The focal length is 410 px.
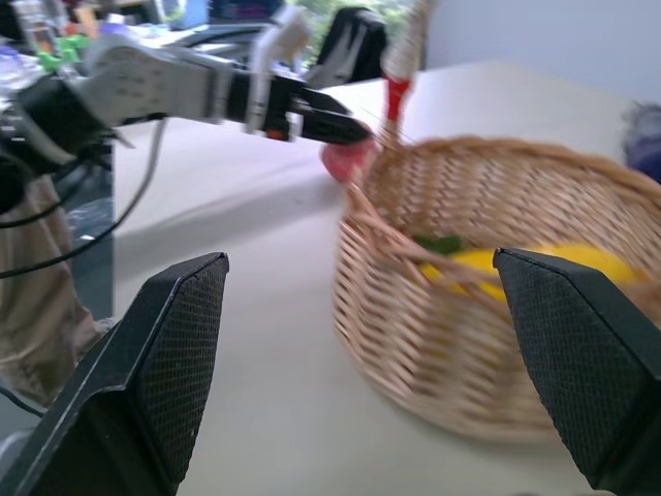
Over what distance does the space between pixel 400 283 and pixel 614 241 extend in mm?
173

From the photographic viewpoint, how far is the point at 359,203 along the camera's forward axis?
21.5 cm

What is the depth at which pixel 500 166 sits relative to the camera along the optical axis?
11.68 inches

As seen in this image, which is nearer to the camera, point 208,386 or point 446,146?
point 208,386

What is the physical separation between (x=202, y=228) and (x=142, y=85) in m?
0.136

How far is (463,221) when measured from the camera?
32.0 centimetres

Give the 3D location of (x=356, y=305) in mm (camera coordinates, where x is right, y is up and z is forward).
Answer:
(17, -31, 216)

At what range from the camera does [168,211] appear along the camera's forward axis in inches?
16.59

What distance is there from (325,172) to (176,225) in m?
0.171

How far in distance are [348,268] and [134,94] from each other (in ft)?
0.747

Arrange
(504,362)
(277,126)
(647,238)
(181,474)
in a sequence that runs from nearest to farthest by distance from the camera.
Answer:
1. (181,474)
2. (504,362)
3. (647,238)
4. (277,126)

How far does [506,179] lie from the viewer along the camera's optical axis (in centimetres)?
29.9

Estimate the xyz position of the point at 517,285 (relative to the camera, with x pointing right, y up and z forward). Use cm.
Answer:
(4.4, -0.9, 9.3)

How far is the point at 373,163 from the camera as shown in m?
0.257

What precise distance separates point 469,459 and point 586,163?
19.7 centimetres

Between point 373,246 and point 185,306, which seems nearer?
point 185,306

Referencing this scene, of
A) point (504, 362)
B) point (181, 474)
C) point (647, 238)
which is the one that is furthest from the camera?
point (647, 238)

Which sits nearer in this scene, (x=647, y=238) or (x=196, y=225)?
(x=647, y=238)

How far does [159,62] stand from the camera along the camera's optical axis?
308 mm

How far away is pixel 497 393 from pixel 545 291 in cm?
11.7

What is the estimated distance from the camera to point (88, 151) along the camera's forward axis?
33.5 centimetres

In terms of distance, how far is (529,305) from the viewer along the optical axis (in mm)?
87

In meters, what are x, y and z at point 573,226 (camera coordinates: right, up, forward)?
(0.174, 0.015, 0.283)
